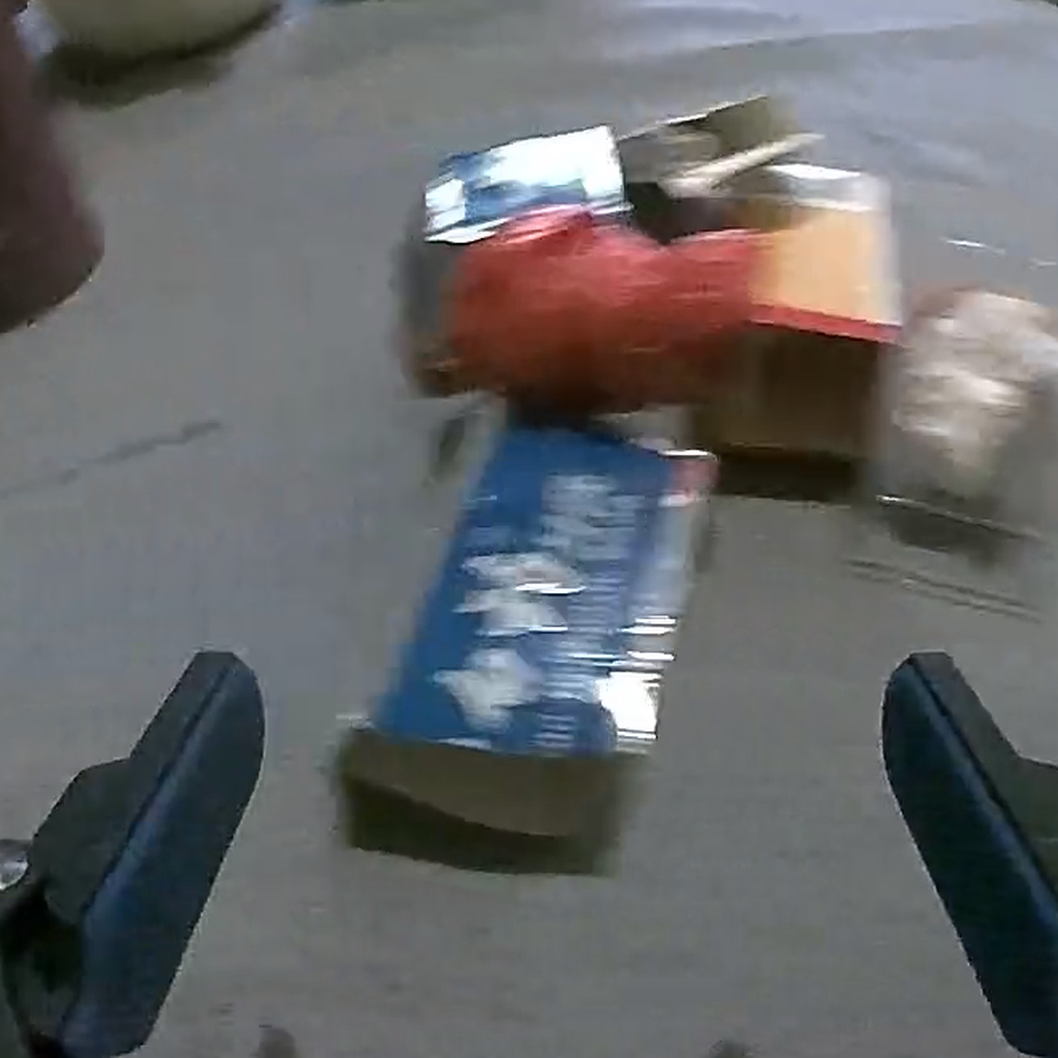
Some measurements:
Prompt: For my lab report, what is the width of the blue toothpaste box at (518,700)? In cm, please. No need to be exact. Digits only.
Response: 5

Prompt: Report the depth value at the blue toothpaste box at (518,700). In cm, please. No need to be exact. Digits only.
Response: 18

